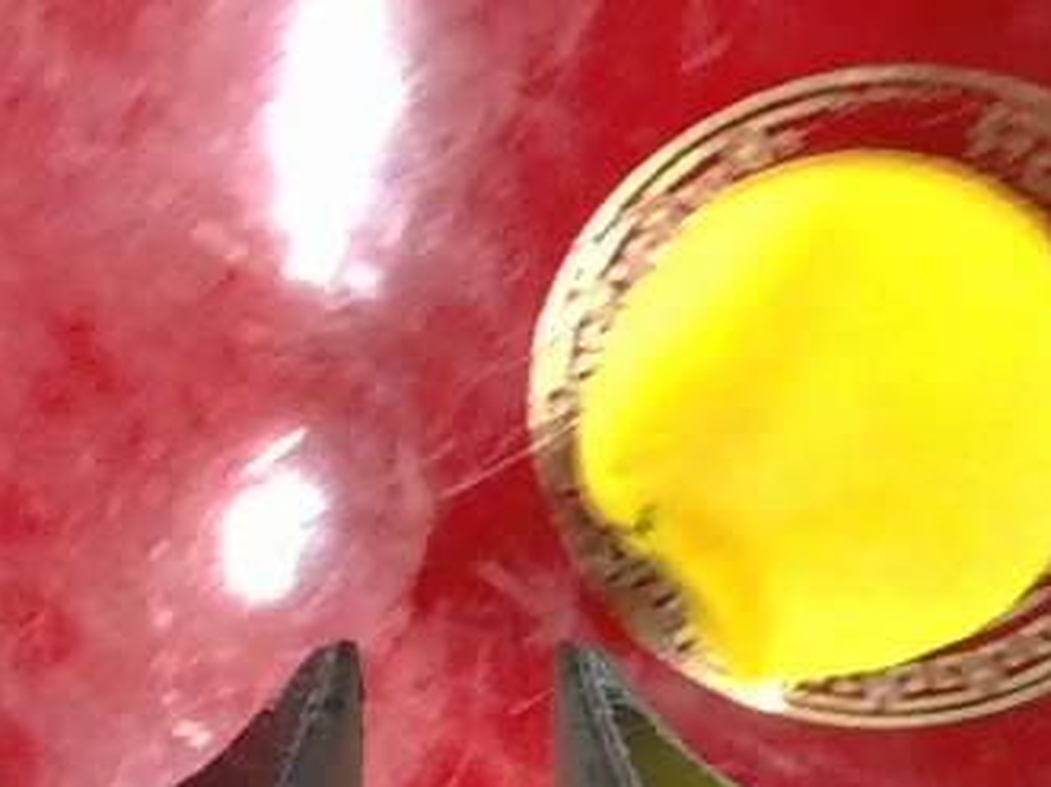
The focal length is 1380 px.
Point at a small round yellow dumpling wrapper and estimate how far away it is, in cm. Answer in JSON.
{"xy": [848, 383], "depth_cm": 13.3}
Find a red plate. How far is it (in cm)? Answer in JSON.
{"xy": [211, 39], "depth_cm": 14.3}
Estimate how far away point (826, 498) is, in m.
0.139
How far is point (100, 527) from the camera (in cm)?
17.1
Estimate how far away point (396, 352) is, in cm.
15.2
